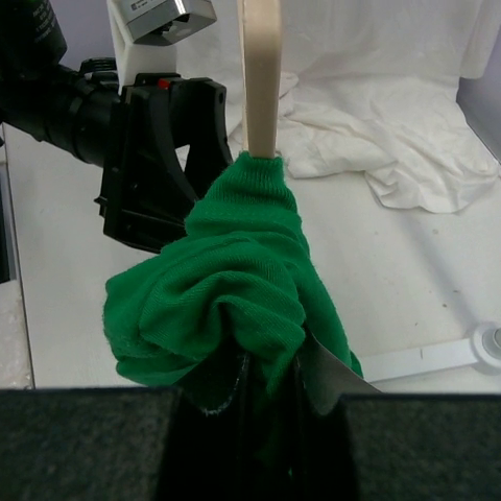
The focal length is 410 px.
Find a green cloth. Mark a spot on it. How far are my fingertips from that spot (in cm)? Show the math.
Where the fingertips would meet: at (273, 306), depth ~ 14.9 cm
Green cloth: at (242, 266), depth ~ 10.2 cm
Ahead = object depth - fingertip depth = 10.2 - 14.9 = -4.7 cm
Right of the fingertips ~ -0.7 cm
Down from the fingertips ~ -1.6 cm
Distance = sqrt(ahead**2 + right**2 + down**2) = sqrt((-4.7)**2 + (-0.7)**2 + (-1.6)**2) = 5.0 cm
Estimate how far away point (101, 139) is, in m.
0.267
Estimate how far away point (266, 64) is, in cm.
7.6
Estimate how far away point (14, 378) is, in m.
0.457
